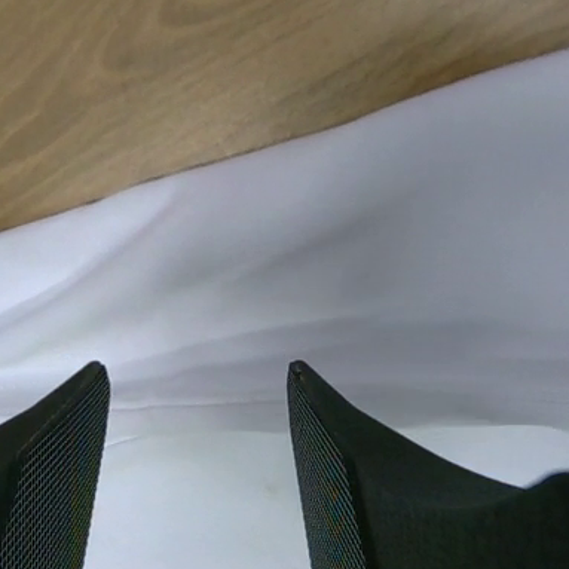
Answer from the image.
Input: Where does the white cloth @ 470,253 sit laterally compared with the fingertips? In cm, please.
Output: Looks like 7.4 cm right.
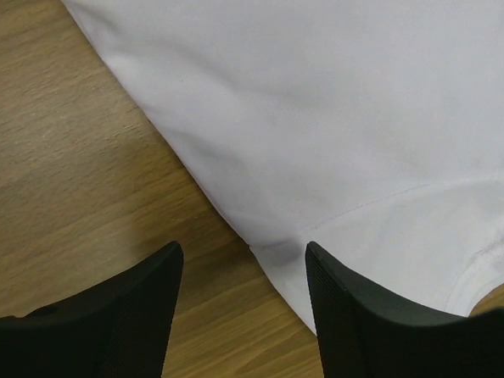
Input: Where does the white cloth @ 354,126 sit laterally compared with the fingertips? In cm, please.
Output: Looks like 5.4 cm right.
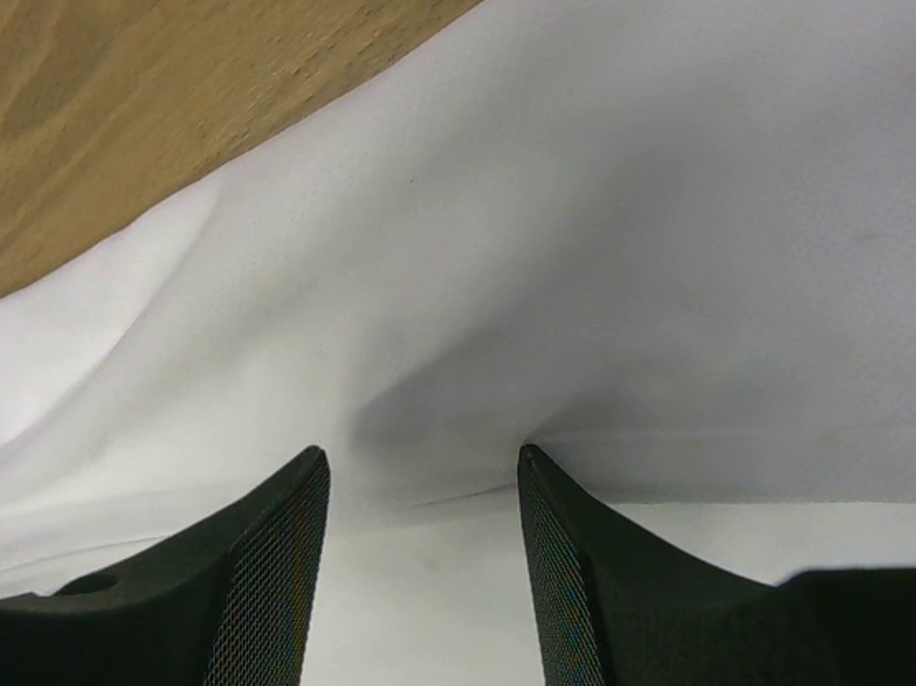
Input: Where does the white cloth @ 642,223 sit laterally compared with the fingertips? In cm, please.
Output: Looks like 4.3 cm right.
